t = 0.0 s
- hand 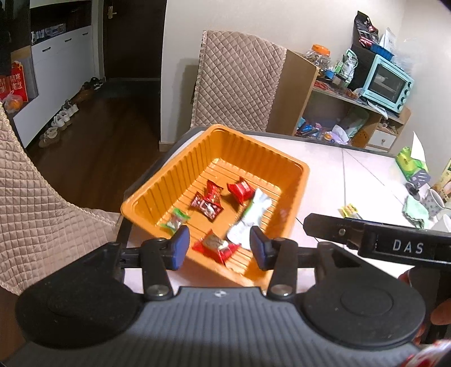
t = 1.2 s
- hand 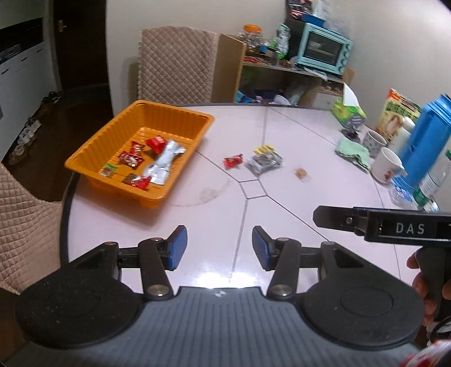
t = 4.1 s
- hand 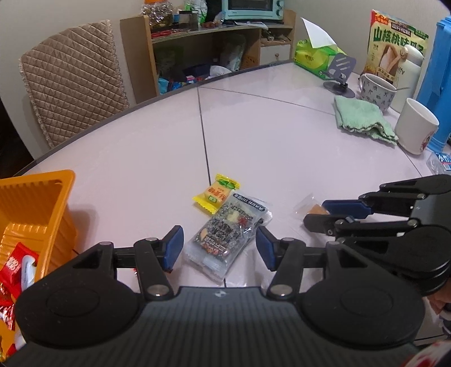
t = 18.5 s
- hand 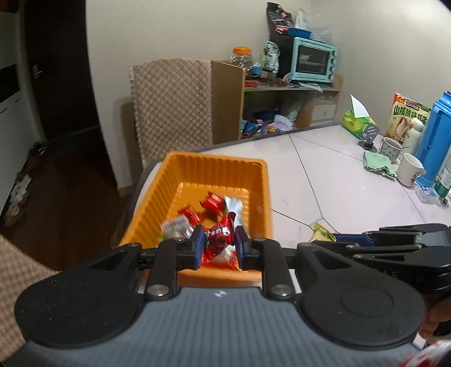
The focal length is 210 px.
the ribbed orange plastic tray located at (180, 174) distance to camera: 46 centimetres
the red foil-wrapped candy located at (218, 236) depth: 14 centimetres
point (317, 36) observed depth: 114 centimetres
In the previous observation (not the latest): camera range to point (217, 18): 82 centimetres
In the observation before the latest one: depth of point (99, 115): 81 centimetres
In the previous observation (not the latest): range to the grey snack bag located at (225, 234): 17 centimetres
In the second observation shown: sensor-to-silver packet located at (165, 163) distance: 41 centimetres
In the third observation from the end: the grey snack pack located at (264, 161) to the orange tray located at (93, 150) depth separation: 8 centimetres
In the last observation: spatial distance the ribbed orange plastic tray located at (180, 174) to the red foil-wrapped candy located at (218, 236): 34 centimetres
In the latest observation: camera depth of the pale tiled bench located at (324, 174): 53 centimetres
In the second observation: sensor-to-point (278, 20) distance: 113 centimetres
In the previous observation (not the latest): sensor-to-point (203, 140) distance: 29 centimetres
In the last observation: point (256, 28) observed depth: 117 centimetres
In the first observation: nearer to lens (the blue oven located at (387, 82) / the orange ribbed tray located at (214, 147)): the orange ribbed tray
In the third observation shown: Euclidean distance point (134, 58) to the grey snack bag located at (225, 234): 97 centimetres
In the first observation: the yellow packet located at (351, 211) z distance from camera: 39 centimetres
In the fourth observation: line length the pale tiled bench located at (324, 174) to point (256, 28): 121 centimetres
